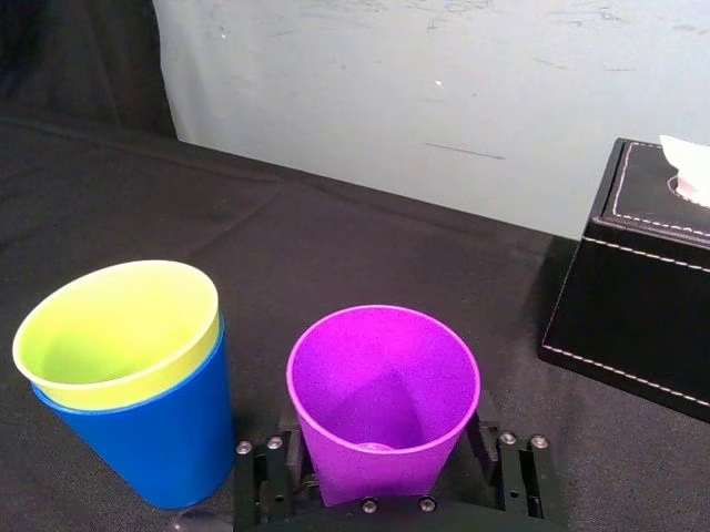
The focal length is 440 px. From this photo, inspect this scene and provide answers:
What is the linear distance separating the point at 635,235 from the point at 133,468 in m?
0.226

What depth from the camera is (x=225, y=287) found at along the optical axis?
310mm

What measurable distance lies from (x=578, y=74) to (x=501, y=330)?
39.9cm

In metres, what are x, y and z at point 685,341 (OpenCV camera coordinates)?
(0.156, 0.033, 0.208)

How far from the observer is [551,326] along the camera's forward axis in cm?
24.3

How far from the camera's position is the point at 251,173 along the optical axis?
46.3 centimetres

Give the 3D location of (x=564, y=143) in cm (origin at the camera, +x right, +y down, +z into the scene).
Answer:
(26.5, -16.8, 56.2)

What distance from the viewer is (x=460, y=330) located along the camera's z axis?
10.93 inches

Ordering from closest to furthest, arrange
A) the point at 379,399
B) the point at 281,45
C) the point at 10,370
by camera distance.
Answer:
the point at 379,399 → the point at 10,370 → the point at 281,45

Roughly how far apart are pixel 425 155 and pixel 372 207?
308mm

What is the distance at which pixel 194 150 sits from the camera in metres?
0.515

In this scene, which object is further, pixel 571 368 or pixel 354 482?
pixel 571 368

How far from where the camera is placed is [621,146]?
0.273 m

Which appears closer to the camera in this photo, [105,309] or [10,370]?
[105,309]

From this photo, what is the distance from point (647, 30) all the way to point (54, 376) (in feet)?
1.953

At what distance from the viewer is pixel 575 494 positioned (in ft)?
0.638

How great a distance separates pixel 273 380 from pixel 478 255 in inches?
7.39

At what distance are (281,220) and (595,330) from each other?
260 mm

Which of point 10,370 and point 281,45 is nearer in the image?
point 10,370

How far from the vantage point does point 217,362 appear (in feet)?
0.511

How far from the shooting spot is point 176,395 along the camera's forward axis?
0.458ft

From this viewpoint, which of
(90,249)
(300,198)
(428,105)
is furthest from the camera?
(428,105)

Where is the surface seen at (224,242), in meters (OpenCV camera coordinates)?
(-0.110, -0.025, 0.357)
